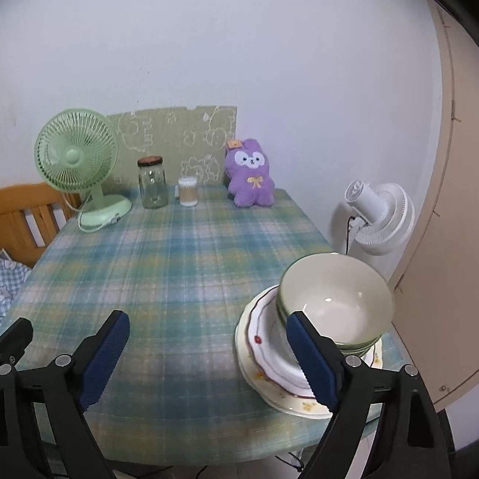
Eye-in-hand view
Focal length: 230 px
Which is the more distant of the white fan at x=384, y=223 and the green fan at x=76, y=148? The white fan
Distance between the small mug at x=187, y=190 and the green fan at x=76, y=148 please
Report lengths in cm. Roughly 31.5 cm
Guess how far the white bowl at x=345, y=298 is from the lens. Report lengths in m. Roughly 0.228 m
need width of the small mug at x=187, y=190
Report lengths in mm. Roughly 65 mm
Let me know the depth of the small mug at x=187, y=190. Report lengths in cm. Roughly 60.7 cm
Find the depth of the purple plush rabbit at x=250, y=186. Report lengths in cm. Roughly 60.0 cm
